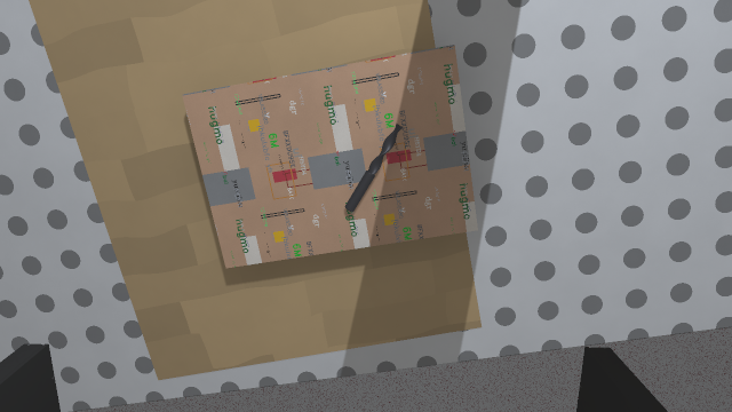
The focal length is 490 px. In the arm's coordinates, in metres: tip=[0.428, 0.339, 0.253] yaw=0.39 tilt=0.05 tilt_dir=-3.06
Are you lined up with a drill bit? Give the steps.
Drill bit: at (372, 171)
Spot straight below the gripper: (369, 164)
Offset right in the image ≈ 0.003 m
Offset up in the image ≈ -0.004 m
Image right, in the arm's axes = (cos(yaw), sin(yaw)) = (cos(0.39), sin(0.39)) = (0.925, 0.380)
Image up, in the arm's axes = (-sin(yaw), cos(yaw)) = (-0.380, 0.925)
Move = offset right · image right + offset up · image up = 0.003 · (0.925, 0.380) + (-0.004) · (-0.380, 0.925) = (0.004, -0.003) m
Target = tip + move = (0.428, 0.339) + (0.004, -0.003) = (0.432, 0.336) m
Length of the move = √(0.004² + (-0.003)²) = 0.005 m
Lined up (within 0.02 m)? 0.005 < 0.02, so yes
